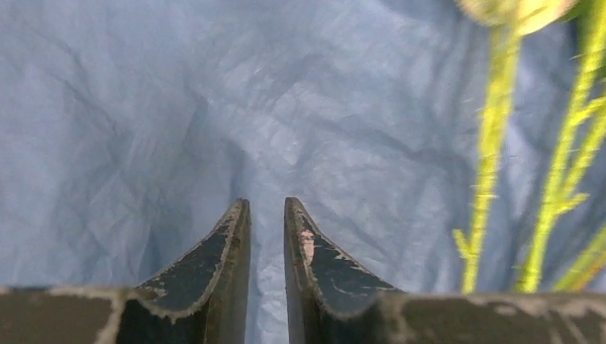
1. how far between the spot at (235, 102) and the spot at (328, 14)
(A) 5.5 cm
(B) 9.1 cm
A
2. How far away from the viewer does the spot at (328, 14) sit?
(A) 18.4 cm
(B) 34.7 cm
A
3. Please compare the spot at (483, 127) and the spot at (11, 144) and say which is nearer to the camera.
(A) the spot at (11, 144)
(B) the spot at (483, 127)
A
4. From the camera's point of view, is the spot at (91, 96) or the spot at (280, 162) farther away?
(A) the spot at (280, 162)
(B) the spot at (91, 96)
A
